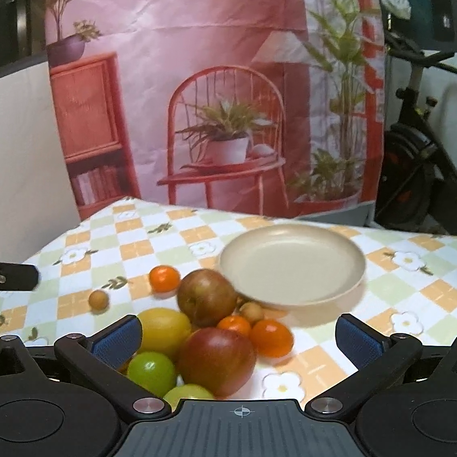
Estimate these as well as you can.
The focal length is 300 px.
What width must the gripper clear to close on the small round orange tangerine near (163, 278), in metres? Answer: It's about 0.041 metres across.
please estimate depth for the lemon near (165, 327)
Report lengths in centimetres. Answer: The camera is 27.3 centimetres from the lemon near (165, 327).
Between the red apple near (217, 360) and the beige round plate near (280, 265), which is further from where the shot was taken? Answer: Farther: the beige round plate
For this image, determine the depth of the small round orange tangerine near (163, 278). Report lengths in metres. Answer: 0.382 metres, roughly.
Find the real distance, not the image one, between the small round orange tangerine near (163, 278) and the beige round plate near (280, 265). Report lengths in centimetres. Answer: 16.3 centimetres
